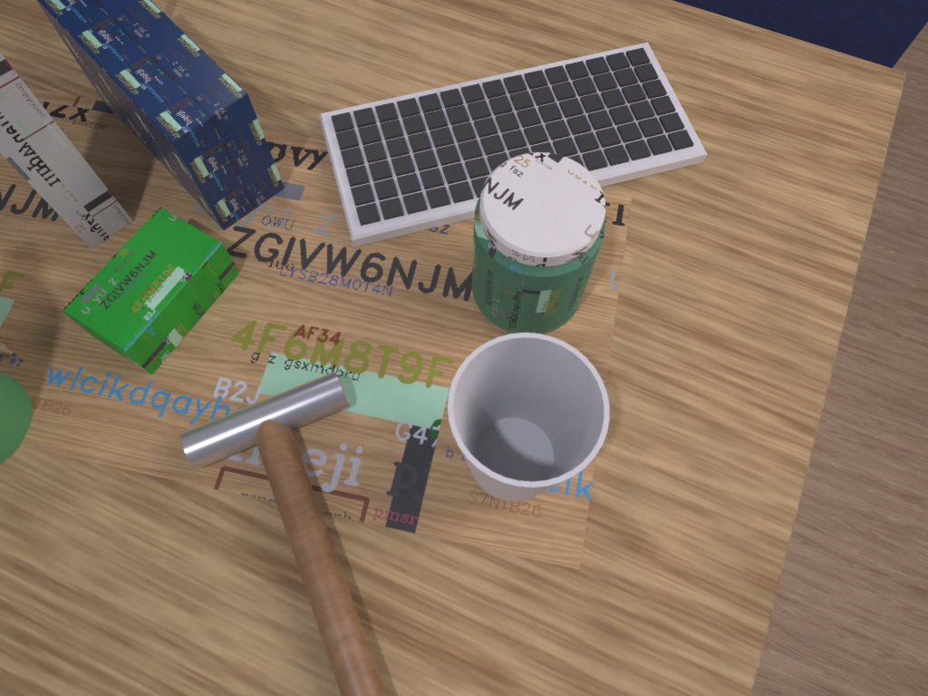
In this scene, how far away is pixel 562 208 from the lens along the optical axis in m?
0.42

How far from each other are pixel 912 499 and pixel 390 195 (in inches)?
54.53

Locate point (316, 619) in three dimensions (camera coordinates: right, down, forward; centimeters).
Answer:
(-9.0, 16.6, 41.5)

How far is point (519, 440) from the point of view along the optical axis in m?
0.47

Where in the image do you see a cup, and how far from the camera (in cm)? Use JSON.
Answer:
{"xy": [526, 414], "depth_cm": 47.4}

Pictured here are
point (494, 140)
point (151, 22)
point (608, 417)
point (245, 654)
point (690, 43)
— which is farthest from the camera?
point (690, 43)

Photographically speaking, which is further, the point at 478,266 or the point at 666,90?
the point at 666,90

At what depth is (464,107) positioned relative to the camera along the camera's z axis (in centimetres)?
57.5

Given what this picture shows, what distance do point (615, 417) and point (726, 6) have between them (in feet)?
1.66

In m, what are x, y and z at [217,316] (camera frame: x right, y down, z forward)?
(-0.187, -0.024, 0.516)

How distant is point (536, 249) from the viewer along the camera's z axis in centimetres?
40.7

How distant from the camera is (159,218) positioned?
1.632 feet

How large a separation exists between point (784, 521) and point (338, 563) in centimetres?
29.8

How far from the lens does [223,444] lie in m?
0.45

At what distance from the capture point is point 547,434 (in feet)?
1.56

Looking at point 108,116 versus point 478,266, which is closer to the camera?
point 478,266

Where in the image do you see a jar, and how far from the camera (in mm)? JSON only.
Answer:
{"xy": [536, 241], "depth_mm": 410}

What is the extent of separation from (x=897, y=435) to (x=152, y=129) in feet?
5.09

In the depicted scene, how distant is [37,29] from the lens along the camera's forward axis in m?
0.63
